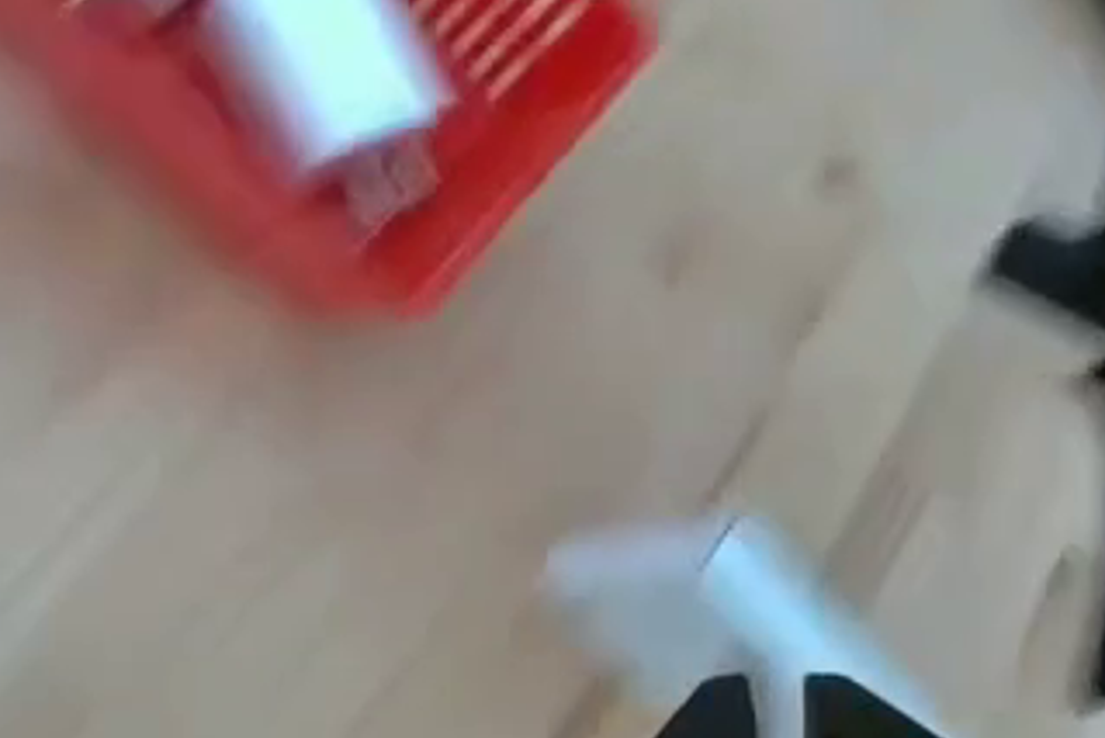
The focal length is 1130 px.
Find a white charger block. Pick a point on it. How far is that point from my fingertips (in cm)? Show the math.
Where the fingertips would meet: pixel (771, 710), depth ≈ 11.0 cm
White charger block: pixel (316, 29), depth ≈ 25.6 cm
Ahead = object depth - fingertip depth = 25.6 - 11.0 = 14.6 cm
Right of the fingertips ≈ -9.0 cm
Down from the fingertips ≈ -13.0 cm
Distance = sqrt(ahead^2 + right^2 + down^2) = sqrt(14.6^2 + (-9.0)^2 + (-13.0)^2) = 21.5 cm
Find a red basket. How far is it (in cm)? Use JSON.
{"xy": [538, 36], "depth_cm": 28.6}
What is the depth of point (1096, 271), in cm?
26.2
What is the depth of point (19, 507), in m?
0.234
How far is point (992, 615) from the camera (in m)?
0.410
